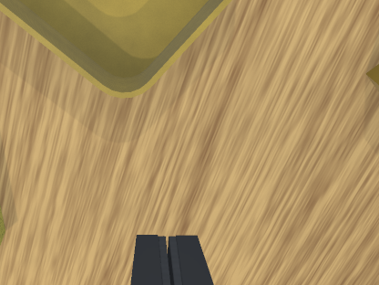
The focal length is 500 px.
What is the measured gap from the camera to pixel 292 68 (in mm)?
435

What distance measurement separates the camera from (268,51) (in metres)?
0.426

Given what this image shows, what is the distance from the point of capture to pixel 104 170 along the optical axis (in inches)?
18.23

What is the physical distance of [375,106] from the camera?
0.458 metres

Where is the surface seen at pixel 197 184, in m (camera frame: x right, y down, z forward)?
(0.007, 0.039, 0.479)

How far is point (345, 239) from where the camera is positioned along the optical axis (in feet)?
1.722

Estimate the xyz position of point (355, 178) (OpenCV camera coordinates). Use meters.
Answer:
(0.156, 0.034, 0.491)

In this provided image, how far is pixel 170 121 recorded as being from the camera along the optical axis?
44.7 cm

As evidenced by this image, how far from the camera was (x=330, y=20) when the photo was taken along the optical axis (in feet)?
1.376

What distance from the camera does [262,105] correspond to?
0.448 meters

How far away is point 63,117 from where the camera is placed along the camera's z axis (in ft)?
1.428

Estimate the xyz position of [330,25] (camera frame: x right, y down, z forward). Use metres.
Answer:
(0.112, -0.093, 0.421)
